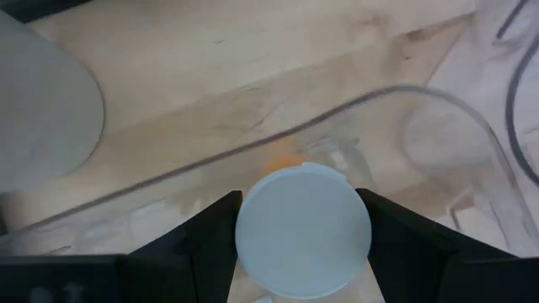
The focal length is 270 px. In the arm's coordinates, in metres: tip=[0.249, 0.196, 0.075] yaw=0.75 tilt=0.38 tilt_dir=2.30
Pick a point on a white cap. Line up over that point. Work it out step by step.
White cap: pixel (304, 229)
Going straight down, the gripper lands at: (297, 201)
Offset right in the image ≈ -0.001 m
Offset up in the image ≈ -0.005 m
Image right, in the arm's axes = (cos(yaw), sin(yaw)) = (cos(0.75), sin(0.75)) = (0.732, 0.682)
Image up, in the arm's axes = (-sin(yaw), cos(yaw)) = (-0.682, 0.732)
Move = offset right × image right + offset up × image up = -0.001 × (0.732, 0.682) + (-0.005) × (-0.682, 0.732) = (0.003, -0.004) m
New position = tip + move = (0.249, 0.196) + (0.003, -0.004) = (0.252, 0.192) m
Distance to move = √(0.003² + (-0.004)²) = 0.005 m
Lined up before moving (within 0.02 m)? 0.005 < 0.02, so yes
